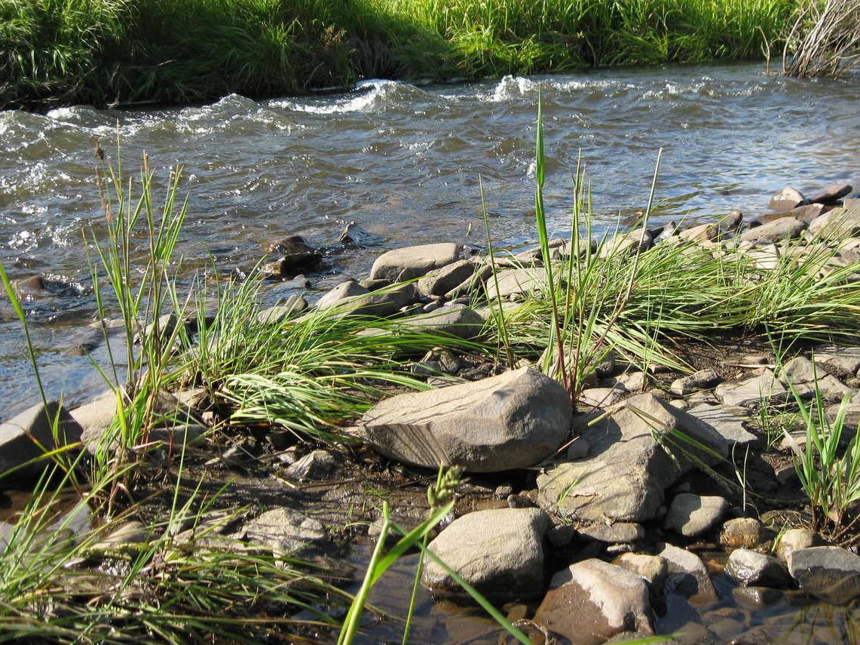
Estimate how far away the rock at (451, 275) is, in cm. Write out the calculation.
Edge pixels: (418, 291), (479, 262)
True span: about 28.9 cm
Span in the image = sqrt((479 - 418)^2 + (291 - 262)^2) = 68 px
Focal length: about 830 px
Distance = focal length * true span / span in the image = 830 * 28.9 / 68 = 352.8 cm
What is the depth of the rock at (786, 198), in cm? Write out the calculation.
Edge pixels: (769, 207), (803, 195)
True span: about 24.1 cm
Span in the image = sqrt((803 - 769)^2 + (207 - 195)^2) = 36 px
Distance = focal length * true span / span in the image = 830 * 24.1 / 36 = 555.6 cm
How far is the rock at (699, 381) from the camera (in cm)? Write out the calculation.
Edge pixels: (669, 388), (720, 375)
True span: about 17.3 cm
Span in the image = sqrt((720 - 669)^2 + (388 - 375)^2) = 53 px
Distance = focal length * true span / span in the image = 830 * 17.3 / 53 = 270.9 cm
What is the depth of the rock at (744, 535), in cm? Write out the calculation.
Edge pixels: (718, 535), (770, 532)
True span: about 12.3 cm
Span in the image = sqrt((770 - 718)^2 + (535 - 532)^2) = 52 px
Distance = focal length * true span / span in the image = 830 * 12.3 / 52 = 196.3 cm
